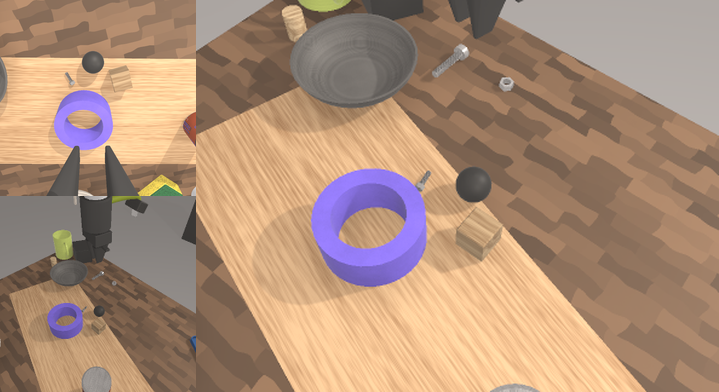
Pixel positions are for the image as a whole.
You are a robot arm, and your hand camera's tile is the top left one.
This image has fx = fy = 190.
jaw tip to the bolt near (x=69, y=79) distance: 24 cm
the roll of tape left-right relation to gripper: Left
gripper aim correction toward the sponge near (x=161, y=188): Right: 17 cm and down: 31 cm
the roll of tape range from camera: 41 cm
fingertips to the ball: 20 cm
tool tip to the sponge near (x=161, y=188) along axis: 20 cm
